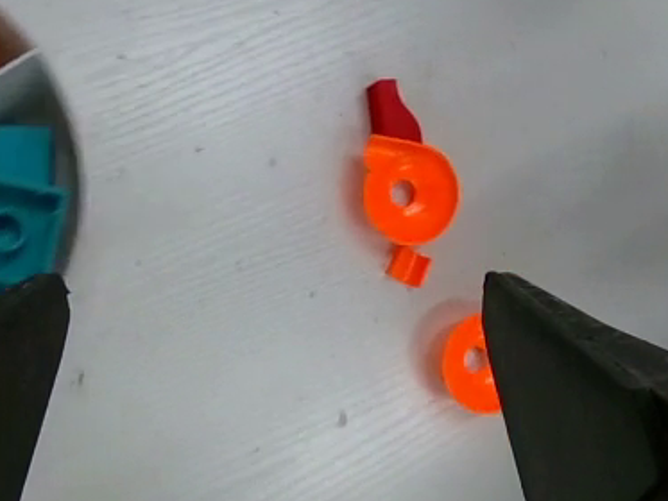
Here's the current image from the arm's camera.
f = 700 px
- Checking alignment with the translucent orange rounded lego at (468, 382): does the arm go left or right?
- Right.
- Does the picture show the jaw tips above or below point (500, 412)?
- Above.
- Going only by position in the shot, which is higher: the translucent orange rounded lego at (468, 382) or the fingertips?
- The fingertips.
